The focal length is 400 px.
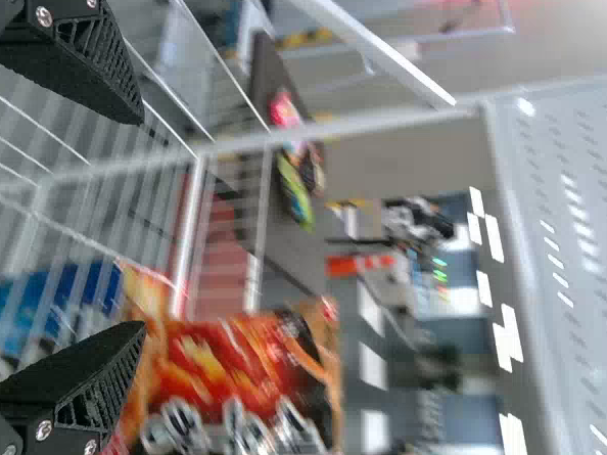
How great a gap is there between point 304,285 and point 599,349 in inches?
45.24

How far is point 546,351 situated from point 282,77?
1295mm

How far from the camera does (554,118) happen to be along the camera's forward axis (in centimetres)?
38.2

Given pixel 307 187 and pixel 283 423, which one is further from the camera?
pixel 307 187

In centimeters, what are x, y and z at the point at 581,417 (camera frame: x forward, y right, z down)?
(28.2, 19.5, 13.4)

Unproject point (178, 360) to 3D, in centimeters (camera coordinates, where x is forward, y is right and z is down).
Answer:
(31.8, -9.8, 10.5)

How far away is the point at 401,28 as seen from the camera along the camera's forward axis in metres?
1.984

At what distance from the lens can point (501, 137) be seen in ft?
1.282

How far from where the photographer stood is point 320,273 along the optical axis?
1.582m

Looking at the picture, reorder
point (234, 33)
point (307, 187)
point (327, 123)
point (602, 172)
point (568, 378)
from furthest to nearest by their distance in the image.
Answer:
point (234, 33) > point (307, 187) > point (327, 123) > point (602, 172) > point (568, 378)

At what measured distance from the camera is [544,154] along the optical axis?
1.214 ft

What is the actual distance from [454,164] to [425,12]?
2.739 feet

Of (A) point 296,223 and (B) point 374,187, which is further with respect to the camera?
(B) point 374,187

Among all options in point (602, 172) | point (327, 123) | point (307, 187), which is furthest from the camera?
point (307, 187)

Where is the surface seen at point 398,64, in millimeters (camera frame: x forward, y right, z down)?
(375, 89, -154)

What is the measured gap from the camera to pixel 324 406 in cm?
31.8

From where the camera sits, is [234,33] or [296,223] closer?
[296,223]

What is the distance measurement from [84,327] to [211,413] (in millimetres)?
172

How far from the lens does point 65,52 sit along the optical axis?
0.113 meters

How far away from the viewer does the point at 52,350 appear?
14.89 inches

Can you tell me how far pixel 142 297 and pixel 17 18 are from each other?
14.10 inches

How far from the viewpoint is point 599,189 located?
0.343 metres

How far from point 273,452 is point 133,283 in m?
0.224
